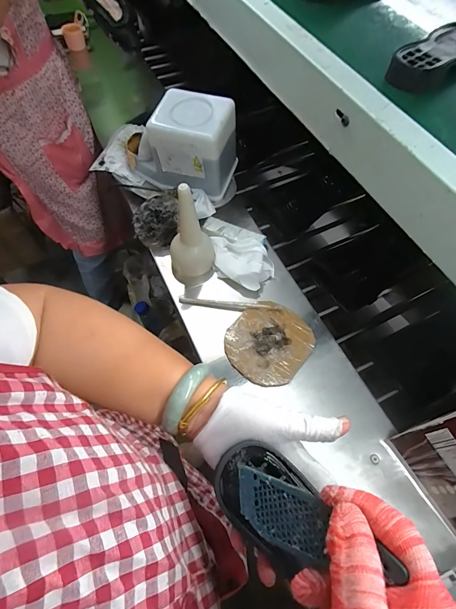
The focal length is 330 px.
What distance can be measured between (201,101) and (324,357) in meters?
0.561

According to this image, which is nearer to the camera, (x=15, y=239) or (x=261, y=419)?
(x=261, y=419)

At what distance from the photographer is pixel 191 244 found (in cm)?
62.8

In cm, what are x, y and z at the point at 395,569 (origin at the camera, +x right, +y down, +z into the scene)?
(8.1, 12.8, 16.1)

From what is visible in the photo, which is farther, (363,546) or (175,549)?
(175,549)

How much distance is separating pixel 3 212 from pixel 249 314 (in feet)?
3.329

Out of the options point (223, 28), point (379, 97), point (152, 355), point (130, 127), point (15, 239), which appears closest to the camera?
point (152, 355)

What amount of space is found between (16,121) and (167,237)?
47.4 centimetres

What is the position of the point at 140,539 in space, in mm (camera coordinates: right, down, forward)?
(-52, 139, 197)

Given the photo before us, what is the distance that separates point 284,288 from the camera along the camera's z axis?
2.289 ft

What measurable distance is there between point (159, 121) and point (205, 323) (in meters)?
0.480

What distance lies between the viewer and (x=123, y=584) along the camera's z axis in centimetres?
18.2

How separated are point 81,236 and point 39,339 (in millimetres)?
861

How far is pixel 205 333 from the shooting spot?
897 millimetres

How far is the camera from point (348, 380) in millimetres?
597

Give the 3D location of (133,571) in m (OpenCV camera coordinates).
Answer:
(-0.054, 0.151, 0.188)

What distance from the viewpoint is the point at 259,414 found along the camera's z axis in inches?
10.77

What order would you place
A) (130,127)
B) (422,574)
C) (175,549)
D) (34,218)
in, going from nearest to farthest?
(422,574)
(175,549)
(130,127)
(34,218)

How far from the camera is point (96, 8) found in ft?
2.403

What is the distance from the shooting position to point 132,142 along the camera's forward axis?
80.0cm

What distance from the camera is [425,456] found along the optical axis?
472 mm

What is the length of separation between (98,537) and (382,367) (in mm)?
595

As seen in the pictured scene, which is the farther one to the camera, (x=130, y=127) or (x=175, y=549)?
(x=130, y=127)
